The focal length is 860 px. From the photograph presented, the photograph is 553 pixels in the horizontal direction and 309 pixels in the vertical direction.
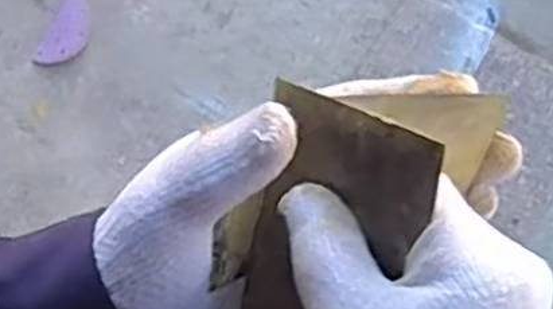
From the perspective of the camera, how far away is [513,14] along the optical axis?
1.496m

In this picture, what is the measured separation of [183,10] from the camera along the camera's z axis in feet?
5.171

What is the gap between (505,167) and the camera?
35.9cm

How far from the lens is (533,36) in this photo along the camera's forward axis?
1.485m

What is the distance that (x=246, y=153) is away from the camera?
279mm

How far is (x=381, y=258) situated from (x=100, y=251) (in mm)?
106

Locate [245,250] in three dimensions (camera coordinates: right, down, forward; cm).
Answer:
(-1.3, 4.0, 35.2)

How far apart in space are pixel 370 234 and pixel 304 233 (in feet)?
0.082

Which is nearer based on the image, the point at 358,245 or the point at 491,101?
the point at 358,245

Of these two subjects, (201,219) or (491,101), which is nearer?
(201,219)

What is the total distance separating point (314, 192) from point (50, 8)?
1.328m

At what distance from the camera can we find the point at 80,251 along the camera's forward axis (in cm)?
33.2

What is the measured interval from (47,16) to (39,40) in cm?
4.6

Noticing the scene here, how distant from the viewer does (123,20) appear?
1571 mm

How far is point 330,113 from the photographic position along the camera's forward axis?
316 mm

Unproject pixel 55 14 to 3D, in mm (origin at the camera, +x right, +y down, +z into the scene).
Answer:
(-399, -254, 1546)

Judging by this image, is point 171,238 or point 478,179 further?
point 478,179

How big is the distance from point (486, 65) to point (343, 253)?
1237mm

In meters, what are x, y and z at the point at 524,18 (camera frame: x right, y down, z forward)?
(0.429, -0.237, 1.494)

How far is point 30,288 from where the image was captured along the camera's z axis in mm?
334

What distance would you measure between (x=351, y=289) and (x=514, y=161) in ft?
0.335
